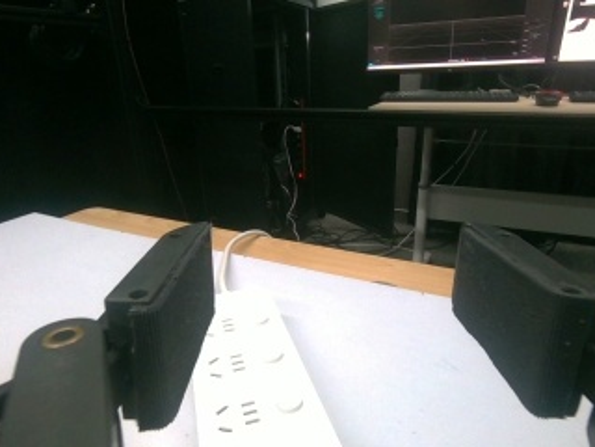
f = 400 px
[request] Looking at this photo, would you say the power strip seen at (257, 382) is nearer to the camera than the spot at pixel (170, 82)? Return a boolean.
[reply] true
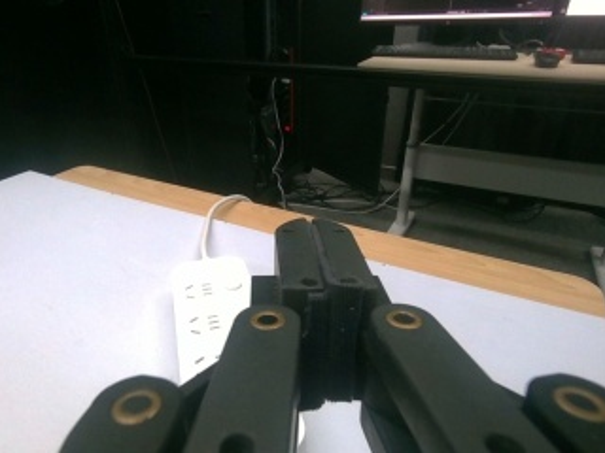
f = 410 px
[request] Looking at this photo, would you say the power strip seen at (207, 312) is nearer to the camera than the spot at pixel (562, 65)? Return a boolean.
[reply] true
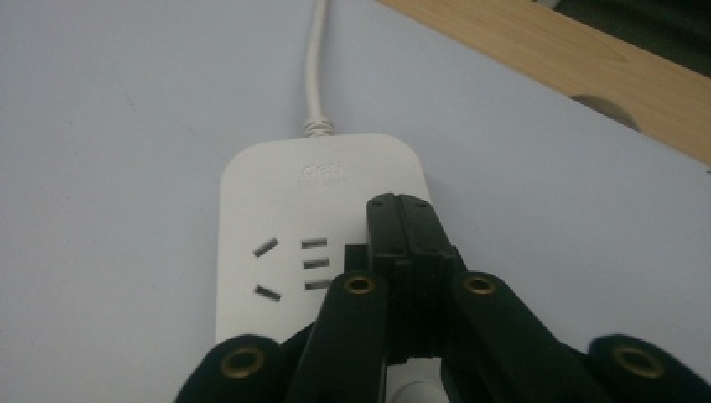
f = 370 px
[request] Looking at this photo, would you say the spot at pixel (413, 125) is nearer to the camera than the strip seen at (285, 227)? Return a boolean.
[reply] false
